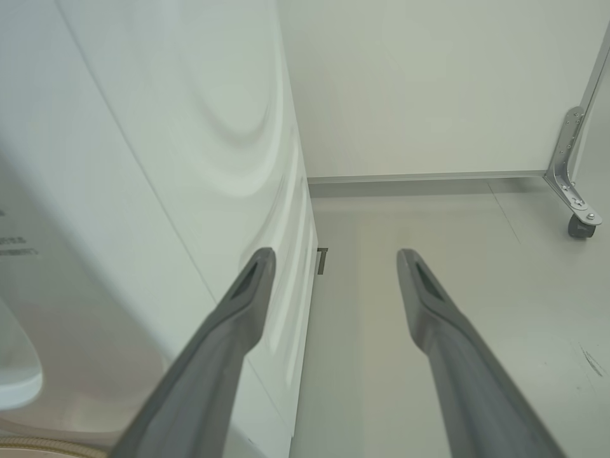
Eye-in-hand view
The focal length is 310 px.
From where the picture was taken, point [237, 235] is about 280 mm away.
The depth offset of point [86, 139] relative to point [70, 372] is -73 mm.
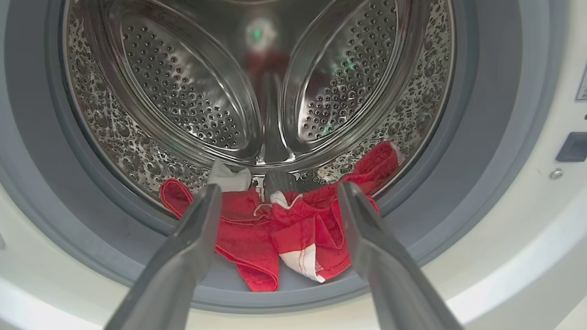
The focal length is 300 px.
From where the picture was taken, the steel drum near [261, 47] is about 464 mm away.
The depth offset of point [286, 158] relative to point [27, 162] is 418 mm.
